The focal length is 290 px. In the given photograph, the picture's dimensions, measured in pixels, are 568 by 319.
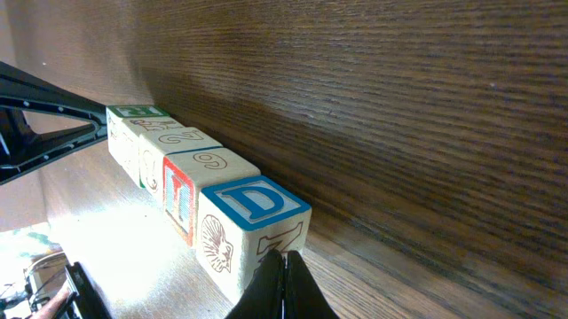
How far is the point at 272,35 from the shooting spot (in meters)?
0.117

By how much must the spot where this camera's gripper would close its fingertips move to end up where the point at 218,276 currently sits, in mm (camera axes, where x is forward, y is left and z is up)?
(6, 22, -7)

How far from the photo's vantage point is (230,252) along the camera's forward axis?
93 mm

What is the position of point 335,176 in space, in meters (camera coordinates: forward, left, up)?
(0.106, -0.020, -0.007)

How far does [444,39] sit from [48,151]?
0.219m

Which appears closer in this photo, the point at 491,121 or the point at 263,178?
the point at 491,121

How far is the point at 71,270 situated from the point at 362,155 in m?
0.637

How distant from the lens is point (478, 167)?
7.5 cm

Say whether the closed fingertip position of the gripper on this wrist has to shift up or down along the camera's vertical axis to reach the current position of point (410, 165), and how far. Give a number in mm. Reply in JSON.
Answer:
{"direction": "up", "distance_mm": 33}

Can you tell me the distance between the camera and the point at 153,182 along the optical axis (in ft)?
0.446

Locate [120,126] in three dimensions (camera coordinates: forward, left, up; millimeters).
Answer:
(162, 91, 18)

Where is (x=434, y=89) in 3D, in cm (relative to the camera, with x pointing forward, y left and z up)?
(7.9, -4.2, 1.9)

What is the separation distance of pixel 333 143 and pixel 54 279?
2521mm

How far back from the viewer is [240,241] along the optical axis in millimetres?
88

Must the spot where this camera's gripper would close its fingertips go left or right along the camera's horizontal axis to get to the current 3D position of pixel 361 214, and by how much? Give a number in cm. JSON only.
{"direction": "right", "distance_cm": 2.8}

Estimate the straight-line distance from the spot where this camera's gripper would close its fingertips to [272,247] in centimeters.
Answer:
0.6

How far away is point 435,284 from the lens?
8.7cm

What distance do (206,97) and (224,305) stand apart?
0.417 ft

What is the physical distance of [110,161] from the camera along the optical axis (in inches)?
11.80

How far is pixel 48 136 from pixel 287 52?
0.183m

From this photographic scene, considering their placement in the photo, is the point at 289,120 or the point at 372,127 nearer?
the point at 372,127

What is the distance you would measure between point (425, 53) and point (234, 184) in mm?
78

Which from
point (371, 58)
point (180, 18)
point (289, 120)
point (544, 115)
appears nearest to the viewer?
point (544, 115)

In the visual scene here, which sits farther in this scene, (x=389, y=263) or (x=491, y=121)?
(x=389, y=263)

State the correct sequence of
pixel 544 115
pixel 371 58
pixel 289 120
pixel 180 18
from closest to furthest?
1. pixel 544 115
2. pixel 371 58
3. pixel 289 120
4. pixel 180 18

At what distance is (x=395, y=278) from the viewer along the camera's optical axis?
3.76 inches

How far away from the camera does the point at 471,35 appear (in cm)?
7.1
